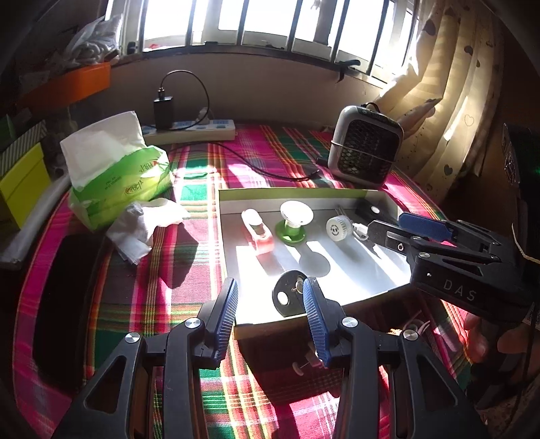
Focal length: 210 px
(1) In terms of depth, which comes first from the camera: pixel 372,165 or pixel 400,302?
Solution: Pixel 400,302
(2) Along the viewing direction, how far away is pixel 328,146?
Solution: Approx. 18.4 inches
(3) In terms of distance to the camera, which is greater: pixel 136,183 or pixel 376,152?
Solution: Pixel 376,152
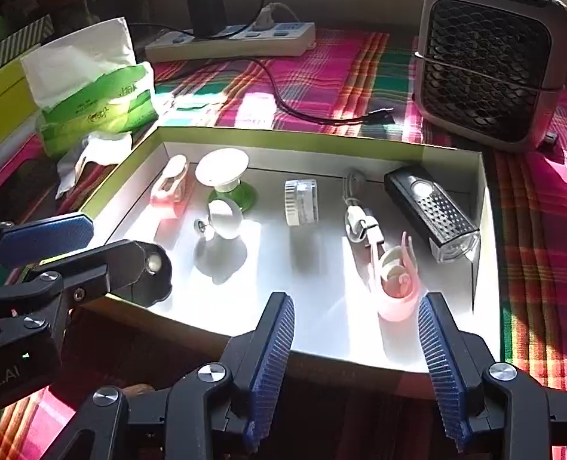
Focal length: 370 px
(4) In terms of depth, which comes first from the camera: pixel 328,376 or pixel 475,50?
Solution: Pixel 328,376
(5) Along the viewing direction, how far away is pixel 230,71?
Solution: Approx. 16.6 inches
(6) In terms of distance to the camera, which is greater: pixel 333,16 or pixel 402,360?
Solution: Pixel 333,16
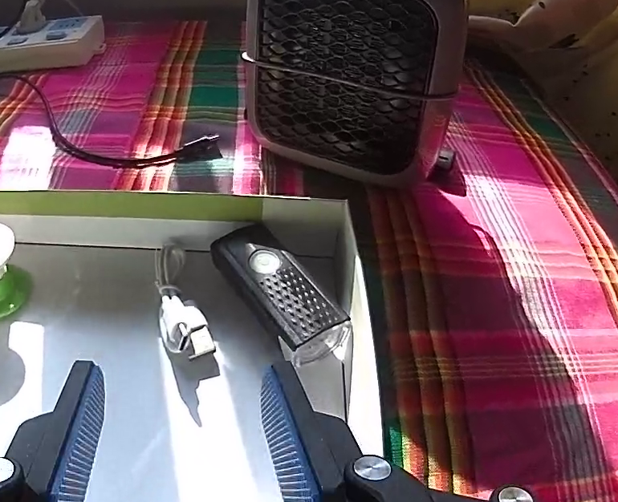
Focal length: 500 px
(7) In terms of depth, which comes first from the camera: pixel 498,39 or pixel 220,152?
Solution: Pixel 220,152
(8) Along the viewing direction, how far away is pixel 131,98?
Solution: Approx. 13.6 inches
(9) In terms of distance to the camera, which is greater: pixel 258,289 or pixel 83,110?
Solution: Pixel 83,110
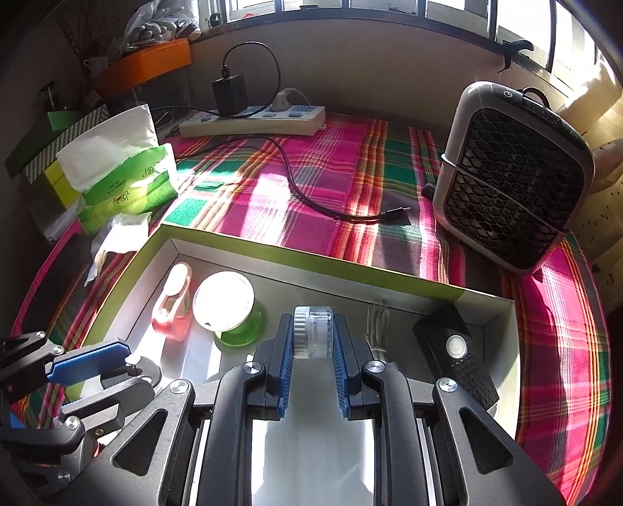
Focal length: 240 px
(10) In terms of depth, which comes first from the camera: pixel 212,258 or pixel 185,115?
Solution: Pixel 212,258
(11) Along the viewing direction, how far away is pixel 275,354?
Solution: Approx. 3.5 inches
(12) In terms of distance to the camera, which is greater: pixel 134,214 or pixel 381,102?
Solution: Pixel 381,102
